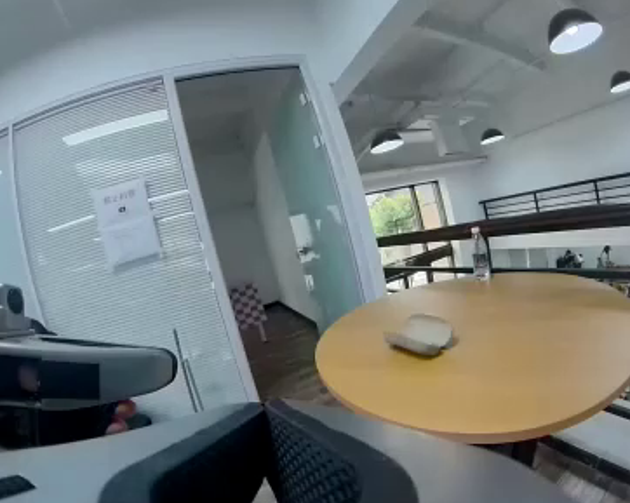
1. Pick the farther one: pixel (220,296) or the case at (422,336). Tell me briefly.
The farther one is pixel (220,296).
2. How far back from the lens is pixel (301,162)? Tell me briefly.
About 159.4cm from the camera.
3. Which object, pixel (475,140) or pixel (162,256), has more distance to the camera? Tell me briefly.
It's pixel (475,140).
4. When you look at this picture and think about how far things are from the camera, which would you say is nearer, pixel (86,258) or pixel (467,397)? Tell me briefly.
Looks like pixel (467,397).
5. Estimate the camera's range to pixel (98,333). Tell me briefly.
Estimated at 85.9cm.
